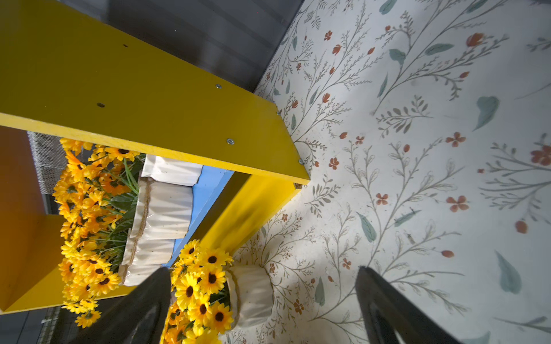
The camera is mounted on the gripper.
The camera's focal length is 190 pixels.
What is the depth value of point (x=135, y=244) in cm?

35.2 centimeters

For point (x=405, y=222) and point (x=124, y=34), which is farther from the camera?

Point (x=124, y=34)

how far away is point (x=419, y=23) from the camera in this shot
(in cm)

22.0 centimeters

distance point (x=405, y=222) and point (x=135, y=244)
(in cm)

41.9 centimeters

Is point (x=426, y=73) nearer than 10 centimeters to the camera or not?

No

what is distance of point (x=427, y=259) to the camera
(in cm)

18.2 centimeters

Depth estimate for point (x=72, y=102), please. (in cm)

16.5 centimeters

